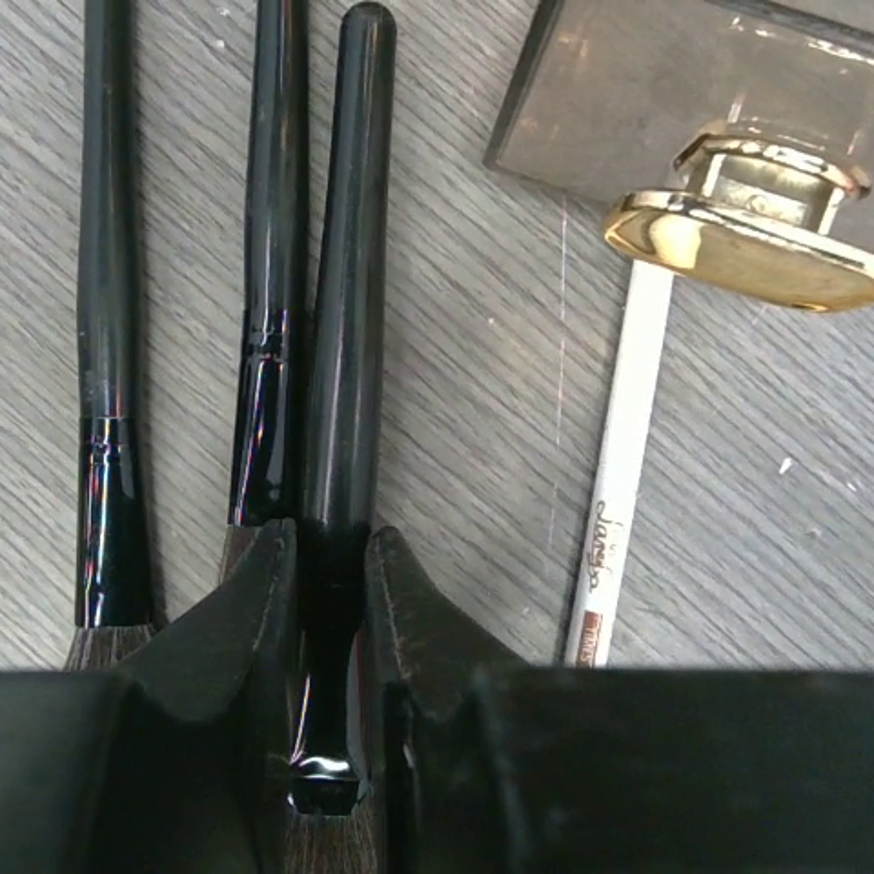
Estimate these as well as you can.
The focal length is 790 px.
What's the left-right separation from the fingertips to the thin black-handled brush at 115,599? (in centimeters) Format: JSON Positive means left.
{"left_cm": 4.0}
